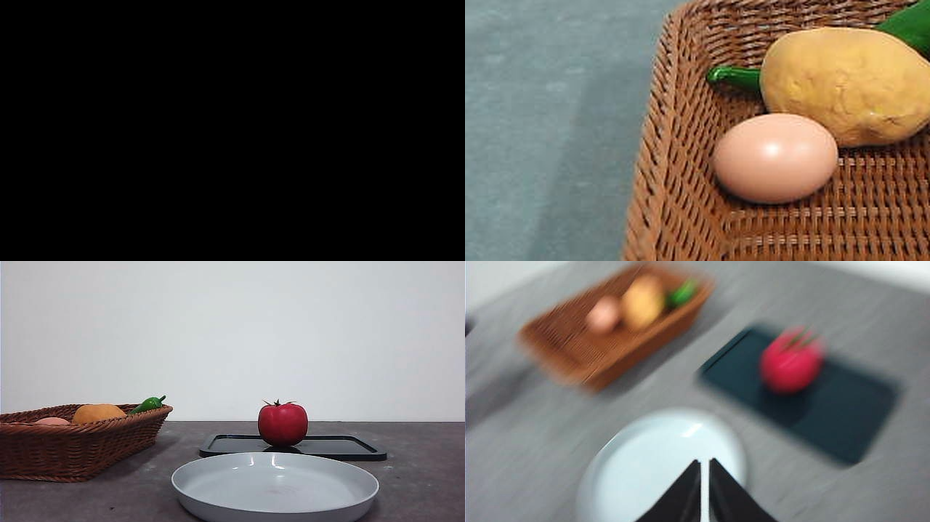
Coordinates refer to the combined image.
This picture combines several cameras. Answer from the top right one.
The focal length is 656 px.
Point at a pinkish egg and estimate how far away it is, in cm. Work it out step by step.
Pixel: (774, 155)
Edge pixels: (713, 158), (837, 158)
Size in the image = 837 - 713 = 124 px
True size ≈ 5.9 cm
Distance = focal length × true size / size in the image = 656 × 5.9 / 124 = 31.2 cm
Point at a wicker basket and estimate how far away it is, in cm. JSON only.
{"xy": [678, 200], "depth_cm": 27.1}
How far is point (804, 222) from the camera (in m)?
0.311
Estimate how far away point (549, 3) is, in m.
0.632
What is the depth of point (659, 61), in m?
0.351
